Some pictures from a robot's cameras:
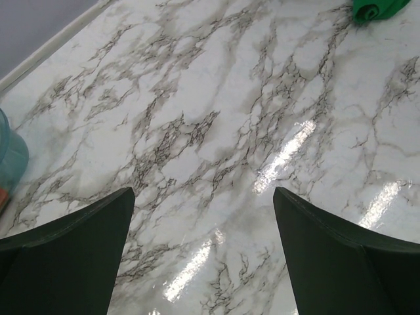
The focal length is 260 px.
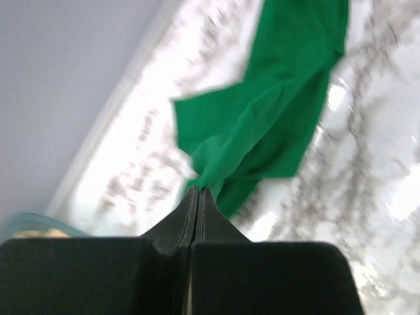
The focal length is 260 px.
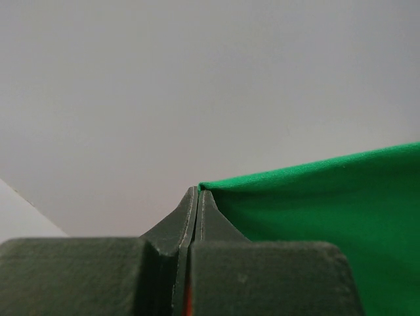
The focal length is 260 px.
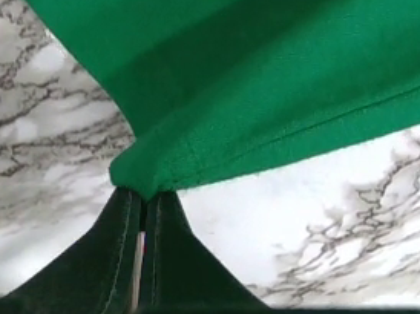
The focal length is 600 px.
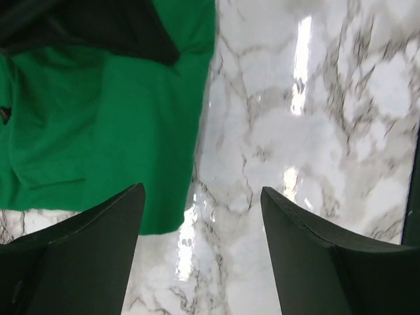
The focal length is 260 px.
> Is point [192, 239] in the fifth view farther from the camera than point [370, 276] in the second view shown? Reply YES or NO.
NO
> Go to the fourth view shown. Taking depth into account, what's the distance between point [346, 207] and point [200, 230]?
Roughly 5.8cm
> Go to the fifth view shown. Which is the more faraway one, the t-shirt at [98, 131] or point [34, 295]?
The t-shirt at [98, 131]
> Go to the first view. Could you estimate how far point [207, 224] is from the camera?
Roughly 34.1cm
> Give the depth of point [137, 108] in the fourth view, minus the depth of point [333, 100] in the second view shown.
-22.9cm
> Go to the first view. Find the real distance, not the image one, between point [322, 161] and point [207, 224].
Roughly 17.7cm
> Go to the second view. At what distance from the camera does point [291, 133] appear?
Roughly 39.7cm
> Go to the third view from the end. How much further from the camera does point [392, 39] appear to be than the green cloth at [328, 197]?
Roughly 49.2cm
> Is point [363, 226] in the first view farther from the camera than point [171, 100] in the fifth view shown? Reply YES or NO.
YES
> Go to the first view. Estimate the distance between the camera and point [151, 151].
Roughly 38.5cm
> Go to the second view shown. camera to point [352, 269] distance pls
Roughly 36.9cm
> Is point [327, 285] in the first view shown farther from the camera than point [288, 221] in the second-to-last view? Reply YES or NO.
NO
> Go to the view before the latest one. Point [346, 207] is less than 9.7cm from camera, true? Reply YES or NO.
NO
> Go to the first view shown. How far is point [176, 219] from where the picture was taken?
Roughly 34.9cm
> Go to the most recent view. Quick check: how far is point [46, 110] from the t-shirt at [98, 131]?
Roughly 8.9cm
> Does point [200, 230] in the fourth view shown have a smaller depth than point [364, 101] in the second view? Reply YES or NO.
YES
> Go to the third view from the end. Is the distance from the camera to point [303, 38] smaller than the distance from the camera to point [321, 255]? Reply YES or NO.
NO
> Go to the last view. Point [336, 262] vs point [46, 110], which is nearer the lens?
Point [336, 262]
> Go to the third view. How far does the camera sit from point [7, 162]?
Roughly 57.8cm
